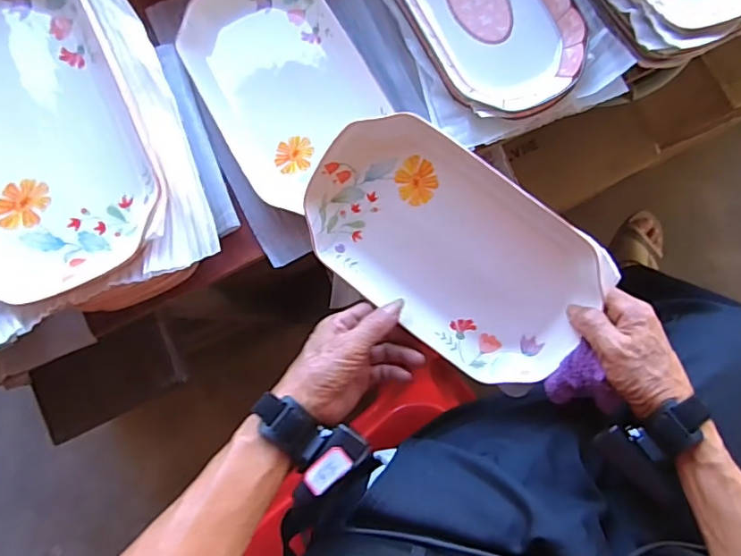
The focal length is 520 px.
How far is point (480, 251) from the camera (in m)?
0.486
